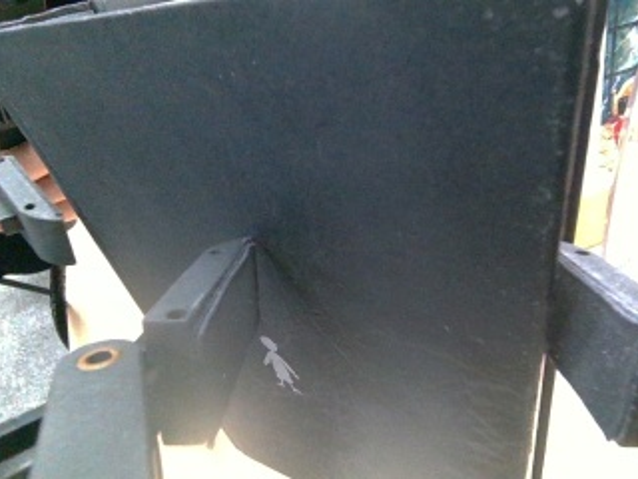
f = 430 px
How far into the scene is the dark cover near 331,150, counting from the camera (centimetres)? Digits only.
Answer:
8.7
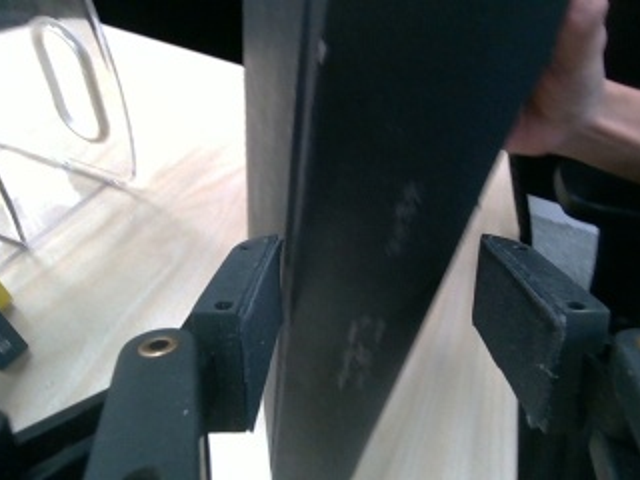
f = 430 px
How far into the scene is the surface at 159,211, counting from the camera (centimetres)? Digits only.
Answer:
32.5
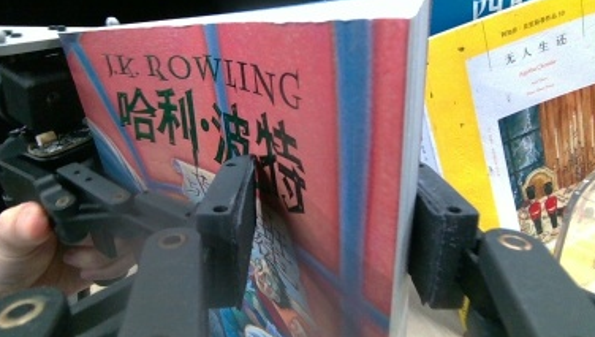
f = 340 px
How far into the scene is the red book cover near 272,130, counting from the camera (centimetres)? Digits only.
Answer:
8.7
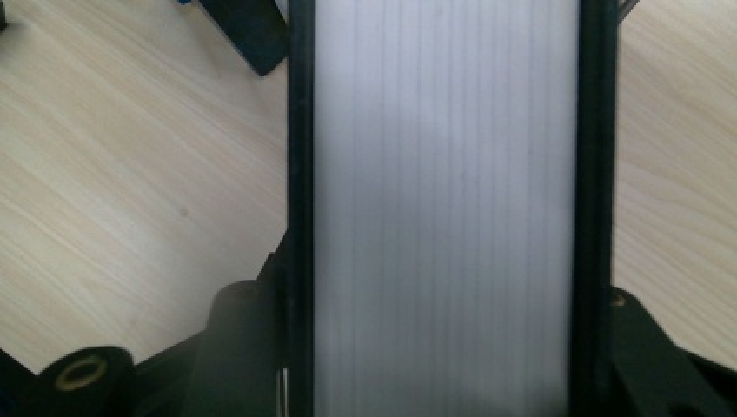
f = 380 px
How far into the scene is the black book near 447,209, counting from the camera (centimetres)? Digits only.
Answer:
6.0
